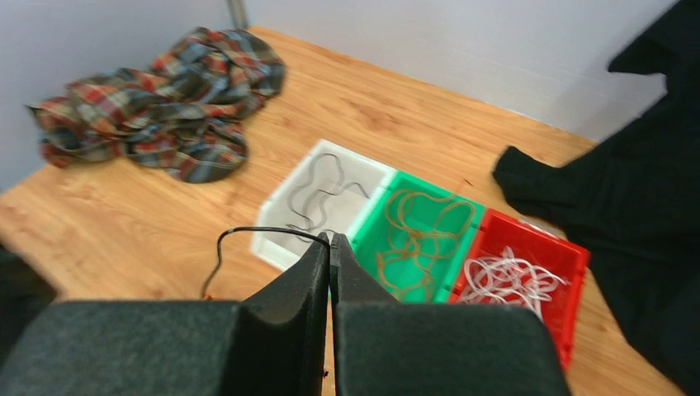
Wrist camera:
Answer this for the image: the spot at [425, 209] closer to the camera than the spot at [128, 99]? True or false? True
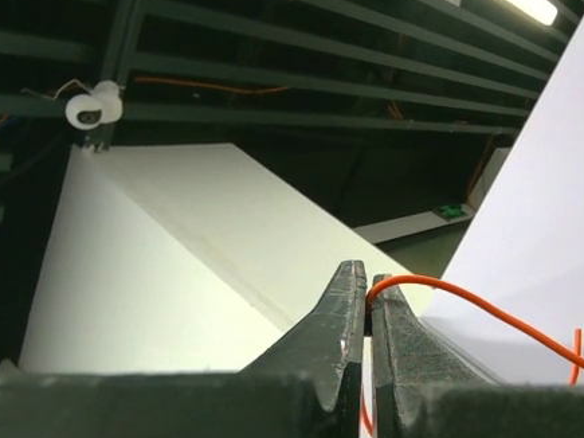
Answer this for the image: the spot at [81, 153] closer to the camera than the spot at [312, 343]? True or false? False
